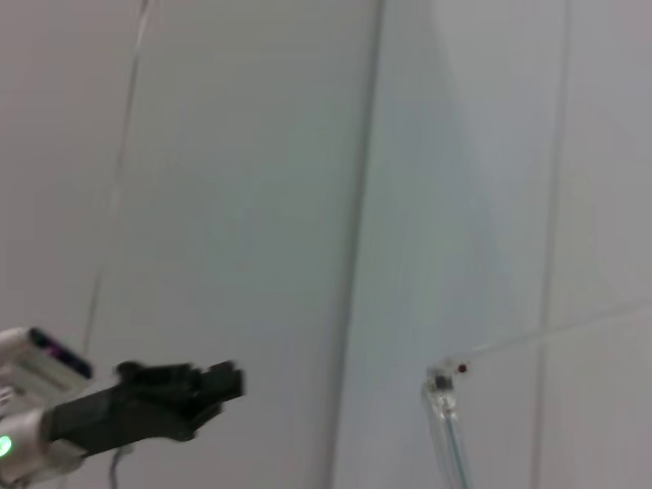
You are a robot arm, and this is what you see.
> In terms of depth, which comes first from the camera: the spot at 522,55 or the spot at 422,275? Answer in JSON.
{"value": "spot at 522,55"}
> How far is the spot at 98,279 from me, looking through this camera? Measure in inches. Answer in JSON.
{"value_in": 29.3}
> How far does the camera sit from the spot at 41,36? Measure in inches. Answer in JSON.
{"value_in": 28.0}
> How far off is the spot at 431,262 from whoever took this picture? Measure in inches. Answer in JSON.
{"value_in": 29.6}
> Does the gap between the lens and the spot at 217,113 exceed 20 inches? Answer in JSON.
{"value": true}
